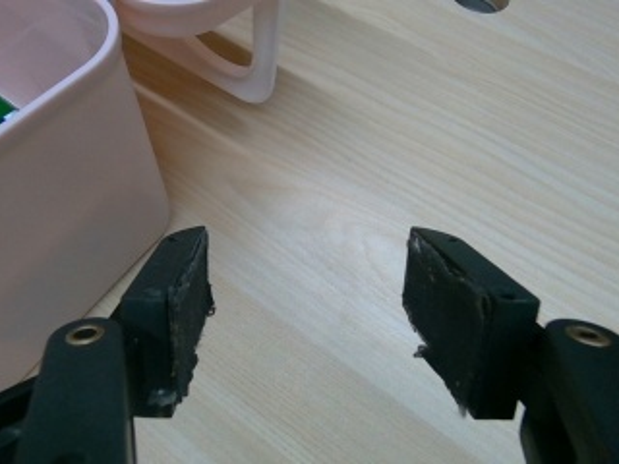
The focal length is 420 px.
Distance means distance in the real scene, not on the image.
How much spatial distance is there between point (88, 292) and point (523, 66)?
33.6 cm

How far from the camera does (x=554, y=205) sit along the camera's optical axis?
0.898 ft

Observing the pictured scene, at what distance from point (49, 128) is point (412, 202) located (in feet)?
0.663

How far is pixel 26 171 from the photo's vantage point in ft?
0.396

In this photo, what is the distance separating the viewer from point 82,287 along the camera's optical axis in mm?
186

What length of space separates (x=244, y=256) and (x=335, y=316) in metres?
0.060

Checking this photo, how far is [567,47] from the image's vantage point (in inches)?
13.59

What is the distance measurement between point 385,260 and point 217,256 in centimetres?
9.5

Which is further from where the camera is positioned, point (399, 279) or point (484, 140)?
point (484, 140)

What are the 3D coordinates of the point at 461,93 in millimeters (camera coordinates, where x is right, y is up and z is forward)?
(107, 99, 311)

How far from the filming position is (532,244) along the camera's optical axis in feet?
0.851

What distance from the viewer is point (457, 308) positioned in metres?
0.082

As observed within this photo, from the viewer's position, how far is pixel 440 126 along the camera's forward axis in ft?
0.964

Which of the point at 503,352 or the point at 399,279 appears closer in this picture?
the point at 503,352

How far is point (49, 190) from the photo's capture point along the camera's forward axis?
134 mm

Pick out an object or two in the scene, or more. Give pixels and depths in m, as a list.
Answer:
- box wall [26,252]: 0.141 m

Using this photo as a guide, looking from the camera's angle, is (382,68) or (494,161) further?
(382,68)

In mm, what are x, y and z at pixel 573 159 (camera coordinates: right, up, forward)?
(173, 48, 293)
